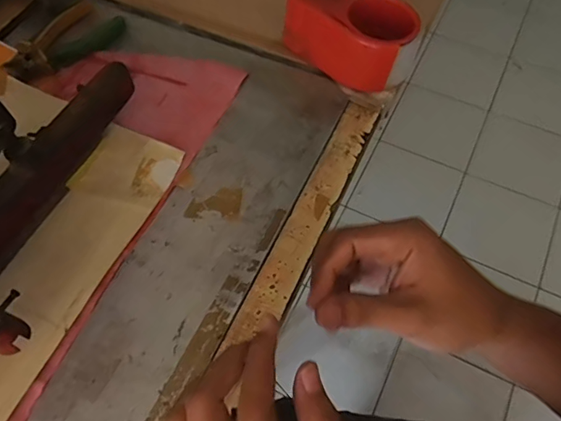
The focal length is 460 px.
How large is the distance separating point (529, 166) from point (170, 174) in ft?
4.969

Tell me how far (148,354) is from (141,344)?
0.010 m

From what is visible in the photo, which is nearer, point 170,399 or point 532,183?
point 170,399

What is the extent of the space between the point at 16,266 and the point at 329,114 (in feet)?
1.080

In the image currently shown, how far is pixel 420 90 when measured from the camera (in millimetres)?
1658

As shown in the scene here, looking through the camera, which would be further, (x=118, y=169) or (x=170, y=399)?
(x=118, y=169)

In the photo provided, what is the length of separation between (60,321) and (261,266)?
6.66 inches

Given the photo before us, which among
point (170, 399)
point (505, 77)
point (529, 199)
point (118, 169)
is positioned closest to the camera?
point (170, 399)

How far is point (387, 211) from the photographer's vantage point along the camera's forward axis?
1.522 metres

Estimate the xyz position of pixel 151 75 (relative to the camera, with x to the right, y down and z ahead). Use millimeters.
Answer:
(-145, -150, 511)

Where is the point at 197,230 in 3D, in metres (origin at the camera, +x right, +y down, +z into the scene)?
(-0.076, 0.019, 0.411)

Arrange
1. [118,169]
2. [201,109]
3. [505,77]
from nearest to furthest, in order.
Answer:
[118,169], [201,109], [505,77]

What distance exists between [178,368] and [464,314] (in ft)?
0.697

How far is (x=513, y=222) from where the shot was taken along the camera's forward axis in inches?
61.20

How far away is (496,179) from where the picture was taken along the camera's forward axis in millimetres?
1577

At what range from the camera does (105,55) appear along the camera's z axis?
0.525m

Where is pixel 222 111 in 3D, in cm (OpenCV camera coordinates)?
(-6.2, -10.4, 48.6)

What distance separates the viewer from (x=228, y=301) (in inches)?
14.92

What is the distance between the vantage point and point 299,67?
51.7 cm

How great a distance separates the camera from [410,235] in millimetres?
292

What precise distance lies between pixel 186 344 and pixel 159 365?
0.026 metres

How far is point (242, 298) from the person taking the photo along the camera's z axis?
38.2cm

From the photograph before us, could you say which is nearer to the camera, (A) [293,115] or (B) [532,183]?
(A) [293,115]
